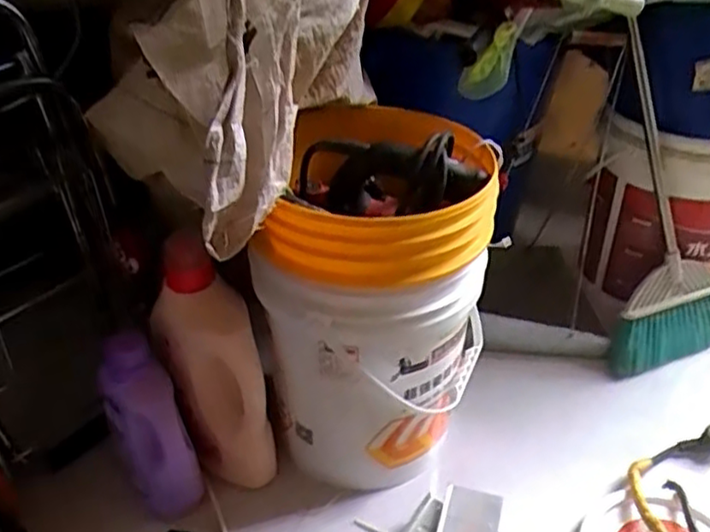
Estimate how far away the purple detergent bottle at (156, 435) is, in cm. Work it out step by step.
Edge pixels: (116, 333), (178, 517)
True size ≈ 25.9 cm
Size in pixels = √((178 − 116)² + (517 − 333)²) = 194 px
Focal length ≈ 680 px
Depth = focal length × true size ÷ size in pixels = 680 × 25.9 ÷ 194 = 90.8 cm
